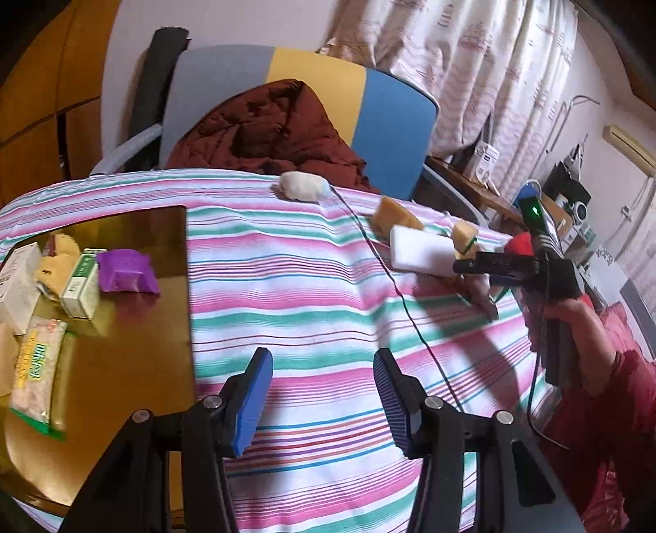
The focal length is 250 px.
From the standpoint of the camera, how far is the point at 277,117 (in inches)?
27.14

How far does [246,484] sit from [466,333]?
11.21 inches

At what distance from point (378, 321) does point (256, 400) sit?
19.0 cm

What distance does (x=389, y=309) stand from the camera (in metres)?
0.26

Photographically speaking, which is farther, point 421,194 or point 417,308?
point 421,194

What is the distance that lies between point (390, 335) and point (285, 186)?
10.59 inches

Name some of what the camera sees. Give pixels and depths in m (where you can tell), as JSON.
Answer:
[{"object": "gold container", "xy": [123, 361], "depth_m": 0.151}, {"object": "chair", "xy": [336, 92], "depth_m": 0.745}, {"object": "thin cable", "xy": [393, 281]}, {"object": "purple packet", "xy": [127, 277], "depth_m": 0.178}, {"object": "dark red jacket", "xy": [263, 131], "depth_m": 0.705}]

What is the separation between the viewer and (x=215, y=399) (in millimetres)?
76

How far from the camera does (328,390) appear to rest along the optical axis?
18.4cm

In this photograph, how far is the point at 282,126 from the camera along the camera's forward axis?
27.26 inches

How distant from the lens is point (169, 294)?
0.21 meters

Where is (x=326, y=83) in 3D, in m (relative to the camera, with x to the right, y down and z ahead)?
(0.014, -0.756, 0.718)

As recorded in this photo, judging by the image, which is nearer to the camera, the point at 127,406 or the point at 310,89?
the point at 127,406

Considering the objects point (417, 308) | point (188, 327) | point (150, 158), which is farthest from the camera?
point (150, 158)

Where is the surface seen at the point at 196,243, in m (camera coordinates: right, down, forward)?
(-0.146, -0.050, 0.265)

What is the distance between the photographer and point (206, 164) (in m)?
0.65

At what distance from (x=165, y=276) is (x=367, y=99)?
0.98 metres

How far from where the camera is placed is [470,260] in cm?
26.7
